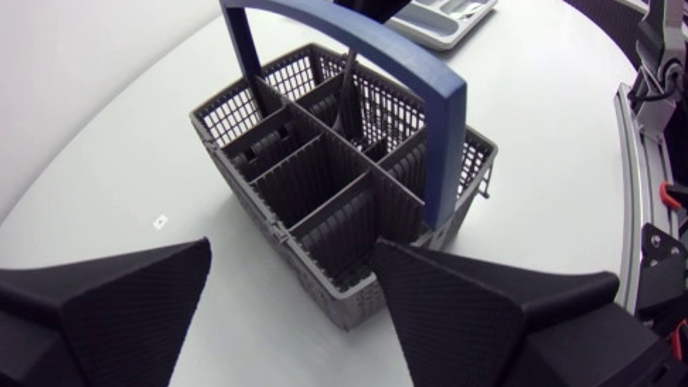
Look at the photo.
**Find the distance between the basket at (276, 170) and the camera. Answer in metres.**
0.233m

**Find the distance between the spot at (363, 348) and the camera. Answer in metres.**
0.250m

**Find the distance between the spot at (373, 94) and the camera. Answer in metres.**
0.285m

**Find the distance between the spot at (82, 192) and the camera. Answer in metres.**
0.379m

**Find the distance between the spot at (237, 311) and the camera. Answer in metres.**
0.275m

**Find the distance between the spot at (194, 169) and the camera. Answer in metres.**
0.381m

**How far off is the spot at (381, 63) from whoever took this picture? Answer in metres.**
0.120m

